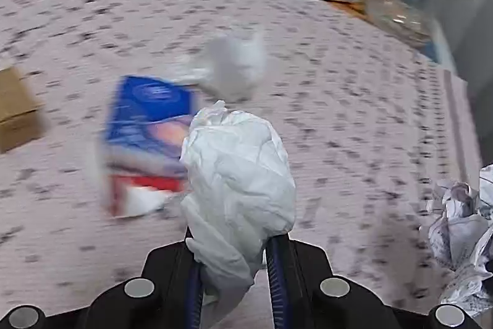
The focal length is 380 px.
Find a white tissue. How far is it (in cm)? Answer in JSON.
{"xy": [238, 203], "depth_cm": 9.9}
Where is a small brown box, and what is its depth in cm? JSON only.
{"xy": [12, 117], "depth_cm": 19.3}
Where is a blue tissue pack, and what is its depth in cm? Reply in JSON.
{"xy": [152, 111], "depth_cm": 23.7}
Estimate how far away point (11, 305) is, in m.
0.14
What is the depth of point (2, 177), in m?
0.19
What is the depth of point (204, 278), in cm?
9.7
